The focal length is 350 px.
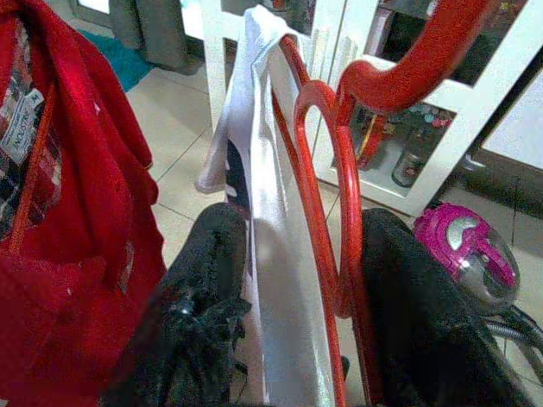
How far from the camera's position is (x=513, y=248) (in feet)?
3.415

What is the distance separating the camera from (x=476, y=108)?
28.46 inches

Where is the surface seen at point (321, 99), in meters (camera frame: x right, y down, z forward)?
(0.013, -0.028, 0.093)

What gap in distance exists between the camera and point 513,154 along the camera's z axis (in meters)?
0.768

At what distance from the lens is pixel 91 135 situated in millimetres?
278

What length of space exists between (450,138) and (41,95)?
2.628 feet

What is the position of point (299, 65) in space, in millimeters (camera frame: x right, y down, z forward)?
(11, -55, 139)

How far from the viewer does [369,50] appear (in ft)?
2.491

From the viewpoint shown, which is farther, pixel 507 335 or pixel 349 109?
pixel 507 335

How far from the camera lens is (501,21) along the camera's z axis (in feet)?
1.995

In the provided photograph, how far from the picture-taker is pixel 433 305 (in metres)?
0.060

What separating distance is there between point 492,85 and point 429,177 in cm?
28.8

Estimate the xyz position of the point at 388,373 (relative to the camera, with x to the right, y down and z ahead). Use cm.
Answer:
(2.2, 3.3, 6.8)

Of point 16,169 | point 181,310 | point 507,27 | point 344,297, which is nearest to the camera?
point 181,310

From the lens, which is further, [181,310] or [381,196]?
[381,196]

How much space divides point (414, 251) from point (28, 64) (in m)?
0.288

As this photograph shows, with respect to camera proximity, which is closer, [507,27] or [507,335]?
[507,27]

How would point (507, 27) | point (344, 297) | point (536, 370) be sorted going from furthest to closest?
point (536, 370)
point (507, 27)
point (344, 297)

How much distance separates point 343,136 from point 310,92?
27 mm

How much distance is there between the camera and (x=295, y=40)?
160 mm

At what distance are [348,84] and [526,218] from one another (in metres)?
1.289

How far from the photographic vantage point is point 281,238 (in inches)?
5.98

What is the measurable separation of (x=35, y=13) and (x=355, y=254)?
28.8 centimetres
